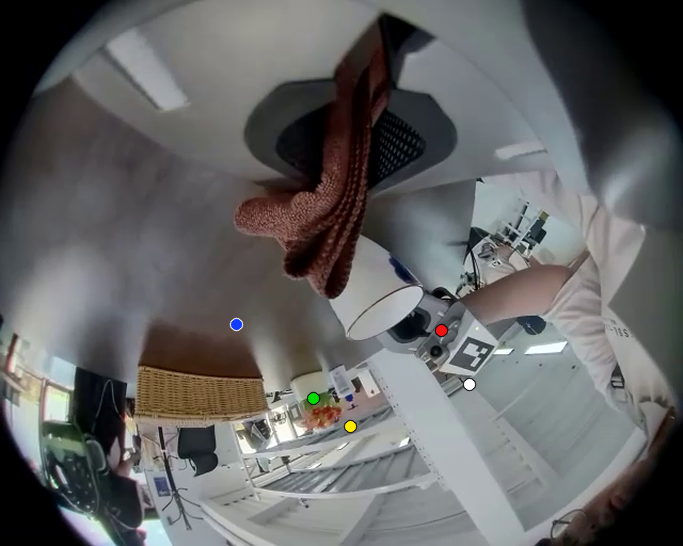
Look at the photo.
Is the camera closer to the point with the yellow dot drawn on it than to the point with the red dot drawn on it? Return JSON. {"result": false}
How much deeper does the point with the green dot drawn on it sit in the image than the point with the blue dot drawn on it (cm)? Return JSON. {"result_cm": 26.1}
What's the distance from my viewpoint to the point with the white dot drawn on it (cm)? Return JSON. {"result_cm": 326.7}
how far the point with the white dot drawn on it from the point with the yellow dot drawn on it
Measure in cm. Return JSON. {"result_cm": 427.9}
